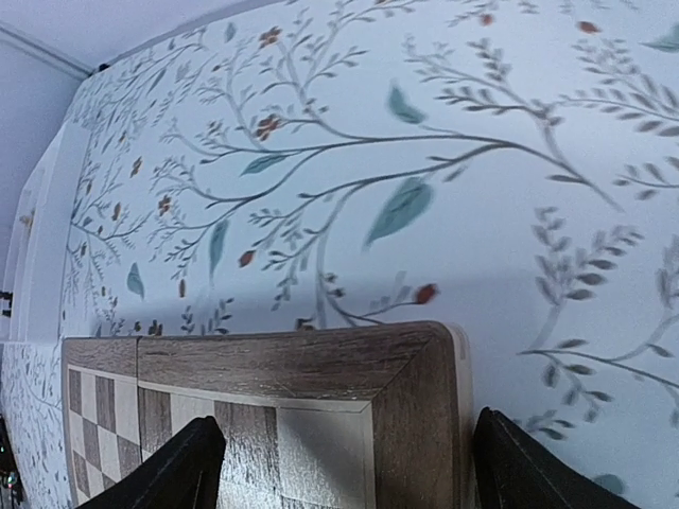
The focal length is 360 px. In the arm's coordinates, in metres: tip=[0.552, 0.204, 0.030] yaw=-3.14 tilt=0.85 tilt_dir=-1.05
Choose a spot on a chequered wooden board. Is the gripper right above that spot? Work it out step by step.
Chequered wooden board: pixel (104, 453)
Where the gripper would land: (346, 437)
Offset right in the picture ≈ -0.156 m
Offset up in the picture ≈ -0.041 m
Picture right, in the arm's axes = (cos(yaw), sin(yaw)) = (cos(-3.14), sin(-3.14)) = (-1.000, -0.002)
Picture up, in the arm's axes = (-sin(yaw), cos(yaw)) = (0.002, -1.000)
Move = offset right × picture right + offset up × picture up = -0.156 × (-1.000, -0.002) + (-0.041) × (0.002, -1.000) = (0.156, 0.041) m
New position = tip + move = (0.552, 0.204) + (0.156, 0.041) = (0.708, 0.245) m
Length of the move = √(0.156² + 0.041²) = 0.161 m
Lined up (within 0.02 m)? 0.161 ≥ 0.02, so no
